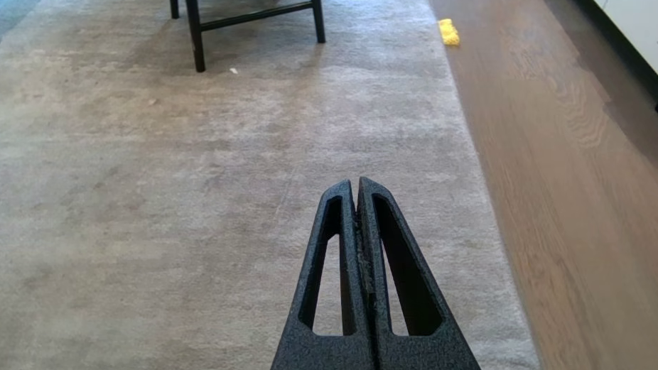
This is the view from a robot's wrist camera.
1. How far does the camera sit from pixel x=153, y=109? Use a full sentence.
The camera depth at pixel x=153, y=109 is 1.242 metres.
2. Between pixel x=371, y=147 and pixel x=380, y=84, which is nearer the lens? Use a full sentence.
Measured from the camera, the closer of pixel x=380, y=84 and pixel x=371, y=147 is pixel x=371, y=147.
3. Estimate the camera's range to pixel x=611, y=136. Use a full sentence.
From the lens, pixel x=611, y=136 is about 1.188 metres away.
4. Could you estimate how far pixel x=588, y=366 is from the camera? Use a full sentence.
The depth of pixel x=588, y=366 is 0.755 metres.
